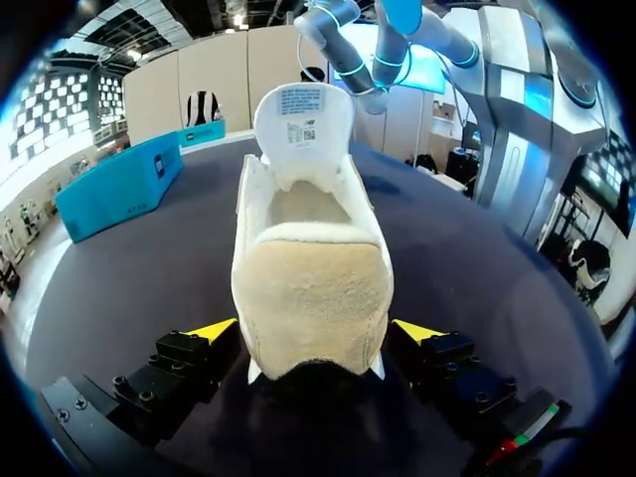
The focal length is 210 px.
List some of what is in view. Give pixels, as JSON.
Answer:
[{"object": "shoe", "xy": [307, 258]}]

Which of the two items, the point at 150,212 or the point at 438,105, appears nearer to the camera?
the point at 150,212

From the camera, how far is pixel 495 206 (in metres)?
0.50

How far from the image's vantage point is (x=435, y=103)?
216.4cm

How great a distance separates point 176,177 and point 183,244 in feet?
1.29

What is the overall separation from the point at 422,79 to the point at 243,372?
209.0 centimetres

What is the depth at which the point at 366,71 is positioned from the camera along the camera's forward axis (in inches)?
19.26

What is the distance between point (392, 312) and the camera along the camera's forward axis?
170 millimetres

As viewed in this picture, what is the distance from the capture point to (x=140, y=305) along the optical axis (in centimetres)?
16.3

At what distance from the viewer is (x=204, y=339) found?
73 mm

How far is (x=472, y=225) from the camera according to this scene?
28.5 cm

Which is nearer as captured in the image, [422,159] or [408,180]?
[408,180]

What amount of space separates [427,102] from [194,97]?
8.997ft

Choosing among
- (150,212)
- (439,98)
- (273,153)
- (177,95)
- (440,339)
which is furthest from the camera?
(439,98)

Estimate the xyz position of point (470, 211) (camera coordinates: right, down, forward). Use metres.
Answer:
(0.299, -0.063, 0.325)

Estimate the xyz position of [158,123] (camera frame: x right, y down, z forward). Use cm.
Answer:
(-175.1, -133.1, 155.1)

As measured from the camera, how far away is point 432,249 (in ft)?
0.77

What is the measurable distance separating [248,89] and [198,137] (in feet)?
2.74
